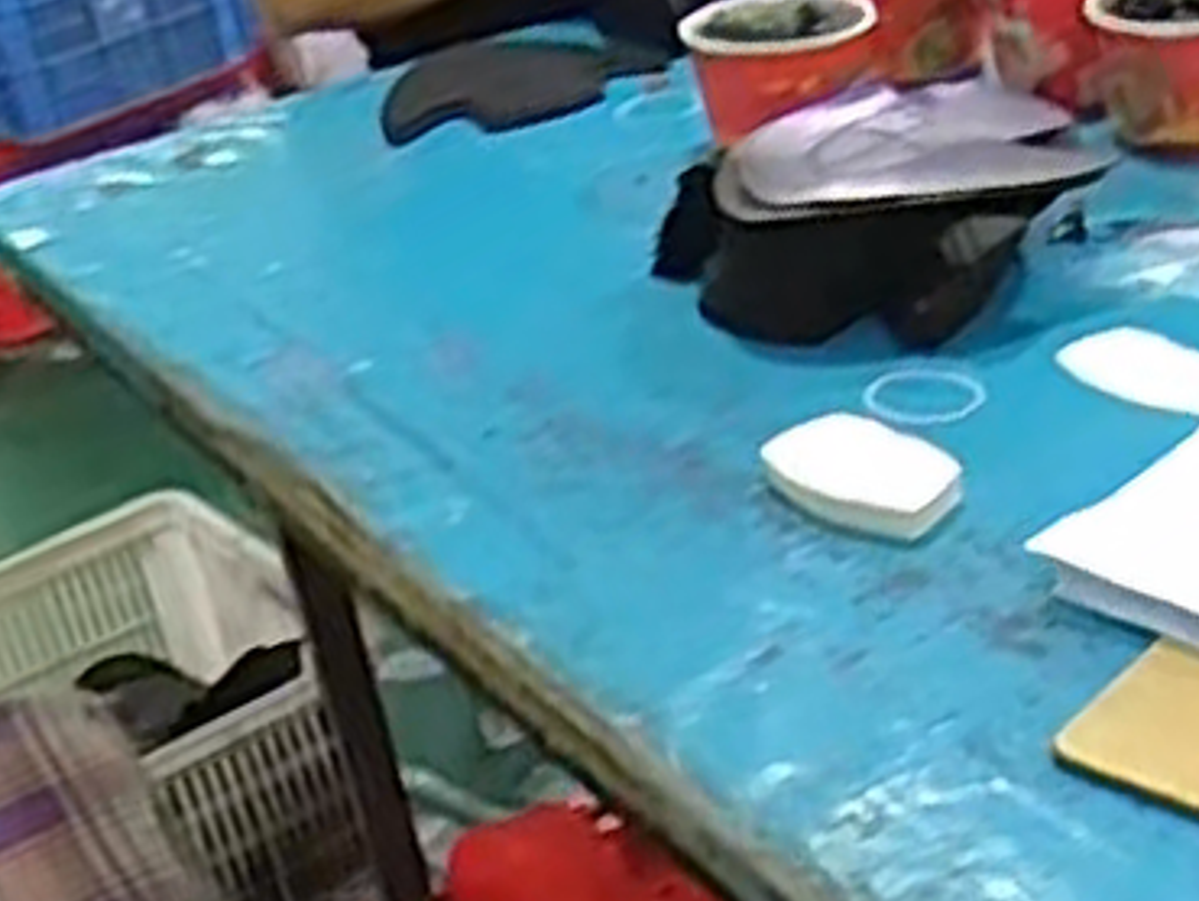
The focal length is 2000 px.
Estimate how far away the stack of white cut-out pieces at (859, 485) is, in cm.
88.6
